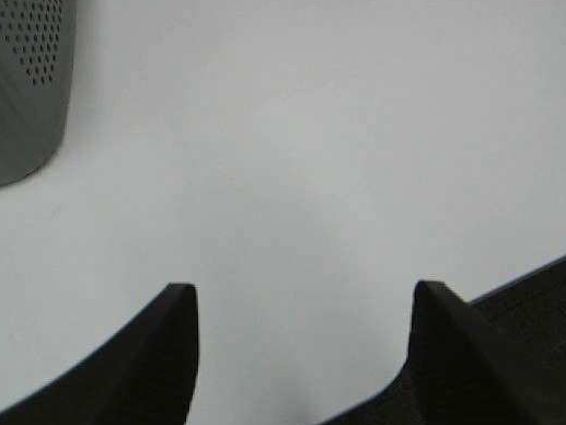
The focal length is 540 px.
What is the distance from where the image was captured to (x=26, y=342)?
352 mm

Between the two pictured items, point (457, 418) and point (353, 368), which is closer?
point (457, 418)

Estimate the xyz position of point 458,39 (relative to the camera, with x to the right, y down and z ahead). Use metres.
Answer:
(0.150, -0.147, 0.450)

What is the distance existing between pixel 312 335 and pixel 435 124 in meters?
0.19

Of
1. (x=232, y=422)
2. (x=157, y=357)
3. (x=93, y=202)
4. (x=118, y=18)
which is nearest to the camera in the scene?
(x=157, y=357)

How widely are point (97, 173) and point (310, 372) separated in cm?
20.9

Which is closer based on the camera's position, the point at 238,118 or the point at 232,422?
the point at 232,422

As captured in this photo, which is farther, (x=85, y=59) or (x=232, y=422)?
(x=85, y=59)

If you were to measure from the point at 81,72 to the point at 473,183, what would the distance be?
322 millimetres

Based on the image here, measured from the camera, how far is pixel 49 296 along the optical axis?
1.196 ft

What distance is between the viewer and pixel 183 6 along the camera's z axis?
0.48 meters

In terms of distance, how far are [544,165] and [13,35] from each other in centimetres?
37.4

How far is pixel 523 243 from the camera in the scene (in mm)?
369

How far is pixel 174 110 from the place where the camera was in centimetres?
42.7

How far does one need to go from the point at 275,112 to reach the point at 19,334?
0.763 feet

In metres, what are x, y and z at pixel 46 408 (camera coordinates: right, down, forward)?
(-0.031, 0.025, 0.074)

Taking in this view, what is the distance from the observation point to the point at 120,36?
46.1 centimetres

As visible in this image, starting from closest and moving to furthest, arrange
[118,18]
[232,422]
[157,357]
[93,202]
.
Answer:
[157,357] < [232,422] < [93,202] < [118,18]

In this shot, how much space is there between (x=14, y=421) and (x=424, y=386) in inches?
2.96

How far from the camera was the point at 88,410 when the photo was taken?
74 mm

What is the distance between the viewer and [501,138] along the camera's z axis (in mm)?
406

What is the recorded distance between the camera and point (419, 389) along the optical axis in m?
0.12

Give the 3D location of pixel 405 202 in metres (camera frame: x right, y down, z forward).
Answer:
(0.088, -0.007, 0.385)
